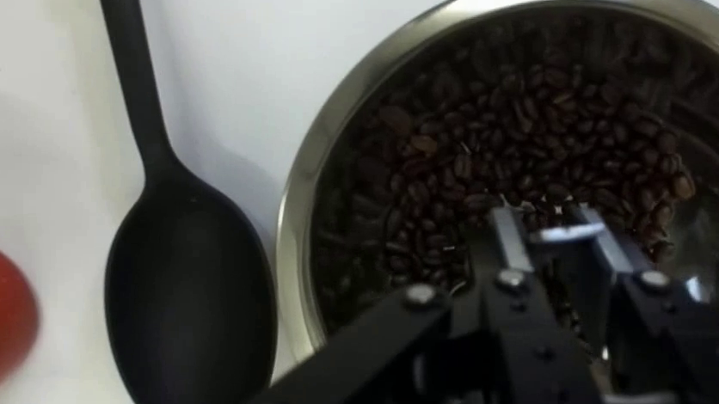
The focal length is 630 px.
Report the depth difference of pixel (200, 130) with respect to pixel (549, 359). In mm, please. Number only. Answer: 195
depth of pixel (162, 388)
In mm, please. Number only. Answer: 273
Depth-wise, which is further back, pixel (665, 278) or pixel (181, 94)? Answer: pixel (181, 94)
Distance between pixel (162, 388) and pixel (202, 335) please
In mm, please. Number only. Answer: 26
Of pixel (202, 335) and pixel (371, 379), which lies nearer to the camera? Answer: pixel (371, 379)
